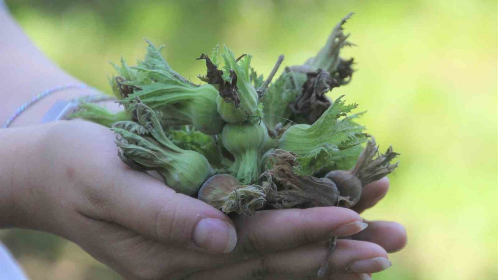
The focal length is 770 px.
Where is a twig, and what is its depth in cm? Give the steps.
Pixel: (270, 76)
Edges: (258, 95), (283, 55)
Apparent size = √((283 − 258)² + (95 − 55)²) = 47 px
Real size ≈ 1.9 cm
Distance = focal length × real size ÷ apparent size = 770 × 1.9 ÷ 47 = 31.1 cm
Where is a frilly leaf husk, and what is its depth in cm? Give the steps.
Pixel: (297, 186)
Edges: (268, 170), (335, 205)
Apparent size = √((335 − 268)² + (205 − 170)²) = 76 px
Real size ≈ 2.9 cm
Distance = focal length × real size ÷ apparent size = 770 × 2.9 ÷ 76 = 29.4 cm
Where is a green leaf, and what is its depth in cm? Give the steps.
Pixel: (325, 140)
Edges: (297, 155), (362, 113)
Apparent size = √((362 − 297)² + (155 − 113)²) = 77 px
Real size ≈ 2.9 cm
Distance = focal length × real size ÷ apparent size = 770 × 2.9 ÷ 77 = 29.0 cm
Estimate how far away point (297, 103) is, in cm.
33.3
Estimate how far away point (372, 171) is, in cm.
31.6
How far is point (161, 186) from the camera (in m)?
0.291
